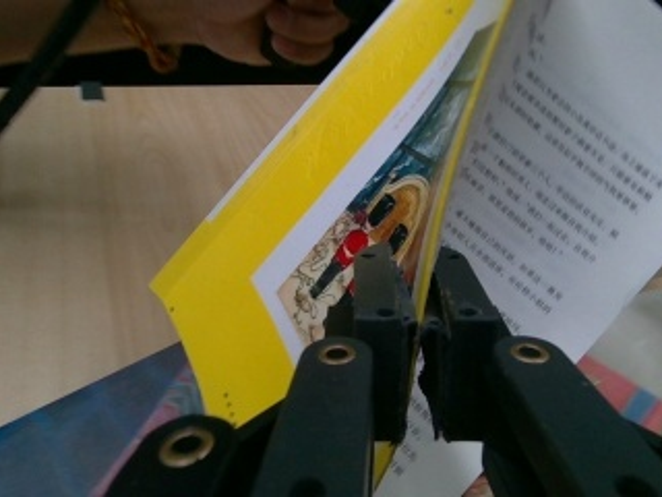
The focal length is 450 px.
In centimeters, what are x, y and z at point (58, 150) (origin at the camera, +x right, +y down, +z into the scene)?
(-23.1, -8.4, 40.3)

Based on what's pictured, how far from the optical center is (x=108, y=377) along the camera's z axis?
189mm

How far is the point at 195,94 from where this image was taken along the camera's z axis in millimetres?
528

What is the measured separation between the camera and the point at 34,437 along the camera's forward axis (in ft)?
0.551

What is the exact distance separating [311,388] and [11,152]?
42.9 centimetres

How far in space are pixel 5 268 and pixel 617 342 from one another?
40.4cm

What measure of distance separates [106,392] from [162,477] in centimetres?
15.5

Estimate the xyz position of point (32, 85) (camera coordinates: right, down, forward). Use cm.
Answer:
(-17.7, -9.7, 28.1)

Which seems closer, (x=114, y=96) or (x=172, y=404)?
(x=172, y=404)

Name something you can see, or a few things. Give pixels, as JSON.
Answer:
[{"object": "printed page", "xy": [594, 177]}]

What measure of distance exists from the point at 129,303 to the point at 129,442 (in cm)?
12.7

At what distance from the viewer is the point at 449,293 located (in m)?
0.082

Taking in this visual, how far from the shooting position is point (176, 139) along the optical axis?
442 mm

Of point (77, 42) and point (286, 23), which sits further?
point (77, 42)

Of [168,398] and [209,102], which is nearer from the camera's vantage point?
[168,398]

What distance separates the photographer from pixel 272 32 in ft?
0.824

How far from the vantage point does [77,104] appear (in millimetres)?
471

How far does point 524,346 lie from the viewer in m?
0.069
